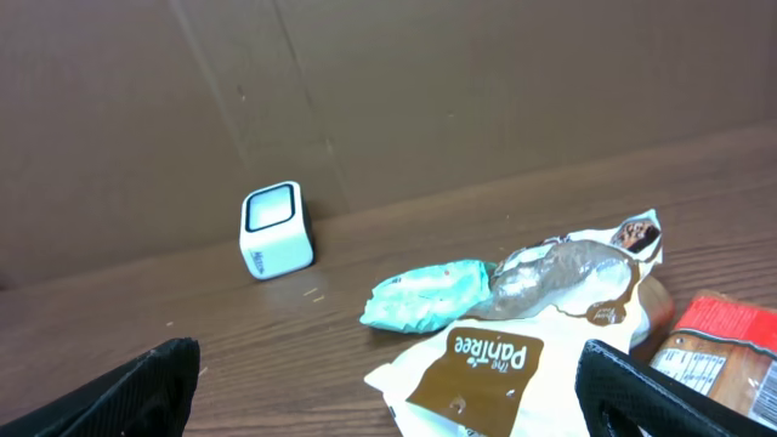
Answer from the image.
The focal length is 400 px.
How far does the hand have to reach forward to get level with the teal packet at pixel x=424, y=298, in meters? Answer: Approx. 0.232 m.
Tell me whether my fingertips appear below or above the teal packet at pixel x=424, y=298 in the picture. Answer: Below.
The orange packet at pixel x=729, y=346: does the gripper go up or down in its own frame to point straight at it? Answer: Down.
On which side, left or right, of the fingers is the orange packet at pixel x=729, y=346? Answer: Right.
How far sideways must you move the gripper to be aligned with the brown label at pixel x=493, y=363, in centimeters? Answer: 6.5 cm to the right.
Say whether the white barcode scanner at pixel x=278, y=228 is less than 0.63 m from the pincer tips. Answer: Yes.
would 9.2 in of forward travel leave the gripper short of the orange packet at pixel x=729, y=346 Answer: No.
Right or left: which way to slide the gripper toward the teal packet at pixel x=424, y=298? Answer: Right.
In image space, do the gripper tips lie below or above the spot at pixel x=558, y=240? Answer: Below.
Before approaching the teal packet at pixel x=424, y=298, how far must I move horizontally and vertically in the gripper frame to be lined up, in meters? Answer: 0.035 m to the right, 0.150 m down.
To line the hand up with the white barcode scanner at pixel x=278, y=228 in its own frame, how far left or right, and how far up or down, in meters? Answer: 0.143 m to the left, 0.159 m down.
